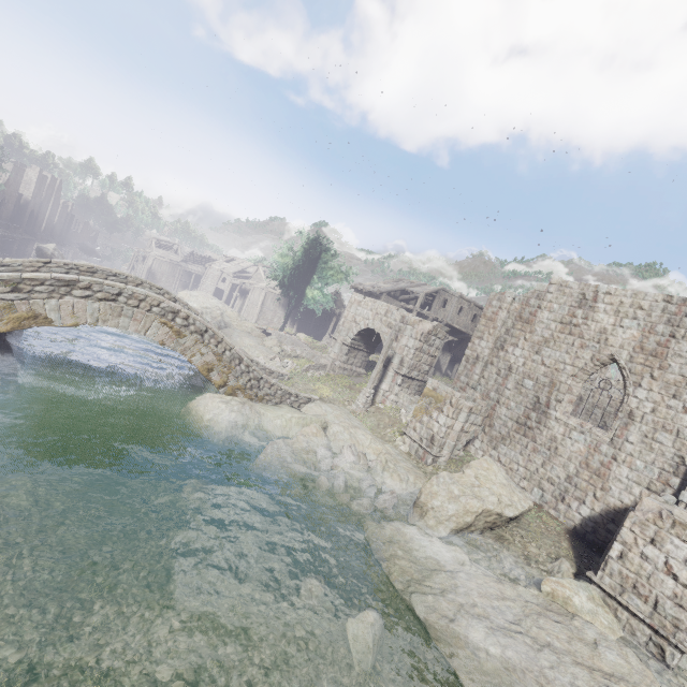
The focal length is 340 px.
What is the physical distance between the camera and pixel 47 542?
7652 millimetres

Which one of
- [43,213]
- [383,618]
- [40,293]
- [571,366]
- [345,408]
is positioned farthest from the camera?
[43,213]

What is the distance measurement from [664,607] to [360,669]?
8.35 meters

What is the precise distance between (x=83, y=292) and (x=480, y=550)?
53.5 feet

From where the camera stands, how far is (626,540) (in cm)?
1000

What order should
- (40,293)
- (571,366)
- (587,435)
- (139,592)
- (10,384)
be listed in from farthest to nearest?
1. (571,366)
2. (587,435)
3. (10,384)
4. (40,293)
5. (139,592)

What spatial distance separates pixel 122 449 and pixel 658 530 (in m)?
16.6

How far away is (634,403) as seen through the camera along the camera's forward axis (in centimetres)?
1298

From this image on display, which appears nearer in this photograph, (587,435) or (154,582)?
(154,582)

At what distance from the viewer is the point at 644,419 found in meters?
12.7

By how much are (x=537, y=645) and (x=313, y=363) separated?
21.6 metres

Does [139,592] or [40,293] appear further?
[40,293]

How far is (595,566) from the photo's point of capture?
1178 cm

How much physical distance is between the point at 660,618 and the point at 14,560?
15.5m

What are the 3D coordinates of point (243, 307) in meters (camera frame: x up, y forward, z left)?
(5.46, 52.12, 15.23)

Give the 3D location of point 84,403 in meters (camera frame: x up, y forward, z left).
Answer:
(-2.35, 13.56, 10.24)

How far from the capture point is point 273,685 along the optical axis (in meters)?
6.41

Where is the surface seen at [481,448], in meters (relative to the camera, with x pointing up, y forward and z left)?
(-5.20, 17.06, -6.85)

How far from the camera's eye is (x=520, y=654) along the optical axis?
7512 millimetres

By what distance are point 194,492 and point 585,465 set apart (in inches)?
573

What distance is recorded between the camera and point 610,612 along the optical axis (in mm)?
9805

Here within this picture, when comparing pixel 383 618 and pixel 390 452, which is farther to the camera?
pixel 390 452

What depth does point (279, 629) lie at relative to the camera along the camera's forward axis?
747 centimetres
